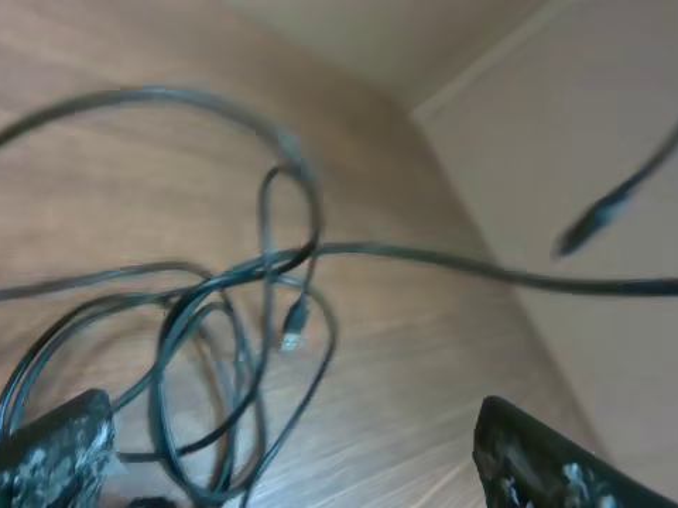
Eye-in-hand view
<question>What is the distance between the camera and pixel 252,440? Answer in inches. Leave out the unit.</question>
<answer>9.6</answer>
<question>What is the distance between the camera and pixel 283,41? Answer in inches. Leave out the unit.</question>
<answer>23.3</answer>
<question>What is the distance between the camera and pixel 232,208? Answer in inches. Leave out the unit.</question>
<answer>13.2</answer>
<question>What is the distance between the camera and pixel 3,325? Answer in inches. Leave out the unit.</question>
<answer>7.0</answer>
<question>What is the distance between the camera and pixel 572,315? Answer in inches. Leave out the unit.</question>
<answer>27.9</answer>
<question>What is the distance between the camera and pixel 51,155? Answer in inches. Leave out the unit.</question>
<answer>9.4</answer>
